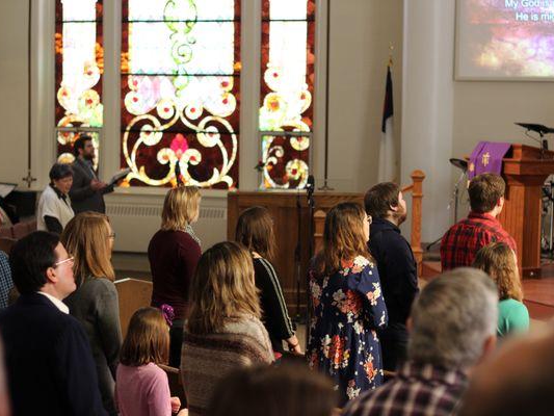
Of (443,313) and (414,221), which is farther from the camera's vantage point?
(414,221)

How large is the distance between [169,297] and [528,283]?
371cm

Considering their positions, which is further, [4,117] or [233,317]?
[4,117]

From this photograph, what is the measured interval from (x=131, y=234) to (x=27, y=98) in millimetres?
2030

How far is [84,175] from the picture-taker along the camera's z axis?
32.5 ft

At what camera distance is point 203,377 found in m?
3.38

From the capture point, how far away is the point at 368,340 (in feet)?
14.3

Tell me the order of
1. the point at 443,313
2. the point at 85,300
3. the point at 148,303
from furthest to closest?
the point at 148,303
the point at 85,300
the point at 443,313

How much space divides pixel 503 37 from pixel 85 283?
758 cm

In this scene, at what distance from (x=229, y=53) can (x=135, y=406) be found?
27.4 feet

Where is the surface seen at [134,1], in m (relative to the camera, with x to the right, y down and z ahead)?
(-1.63, -2.36, 12.10)

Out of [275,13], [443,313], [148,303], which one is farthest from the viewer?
[275,13]

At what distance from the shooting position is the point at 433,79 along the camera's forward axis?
10.7 meters

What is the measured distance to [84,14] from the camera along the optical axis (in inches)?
482

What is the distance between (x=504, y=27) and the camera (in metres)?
10.6

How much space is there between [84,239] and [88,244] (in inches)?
1.1

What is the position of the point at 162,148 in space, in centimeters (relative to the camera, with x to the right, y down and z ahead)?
(-131, -69, 1214)

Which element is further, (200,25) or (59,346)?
(200,25)

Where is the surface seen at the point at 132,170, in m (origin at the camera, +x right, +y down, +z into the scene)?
(-1.67, -0.44, 12.21)

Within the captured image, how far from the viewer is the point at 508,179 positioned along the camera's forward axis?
27.0 ft

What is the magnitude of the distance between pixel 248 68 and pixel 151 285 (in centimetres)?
592

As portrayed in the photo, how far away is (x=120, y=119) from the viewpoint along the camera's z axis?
39.9ft

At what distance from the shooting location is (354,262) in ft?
13.9
